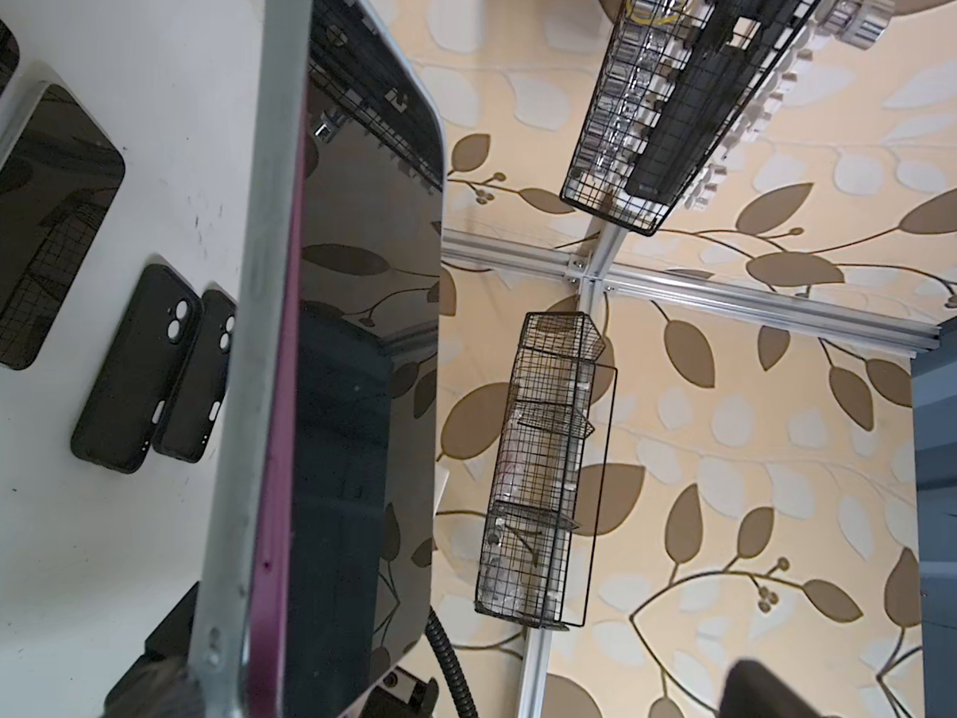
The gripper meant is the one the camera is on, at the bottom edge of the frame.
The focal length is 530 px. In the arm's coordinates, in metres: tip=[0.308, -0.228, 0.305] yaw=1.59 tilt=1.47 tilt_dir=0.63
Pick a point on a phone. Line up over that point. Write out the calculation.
Phone: pixel (314, 578)
Where the gripper would land: (262, 659)
Error right in the picture ≈ 0.011 m
Error up in the picture ≈ -0.013 m (measured parallel to the ground, though from here the point appears above the landing spot)
Picture right, in the arm's axes = (cos(yaw), sin(yaw)) = (cos(1.59), sin(1.59)) = (-0.019, 1.000)
Picture up, in the arm's axes = (-sin(yaw), cos(yaw)) = (-1.000, -0.019)
Move = error right × picture right + error up × picture up = 0.011 × (-0.019, 1.000) + (-0.013) × (-1.000, -0.019) = (0.013, 0.011) m
Goal = tip + move = (0.308, -0.228) + (0.013, 0.011) = (0.321, -0.217) m
Length of the move = √(0.013² + 0.011²) = 0.017 m
Lined up before the move (within 0.02 m)? 0.017 < 0.02, so yes
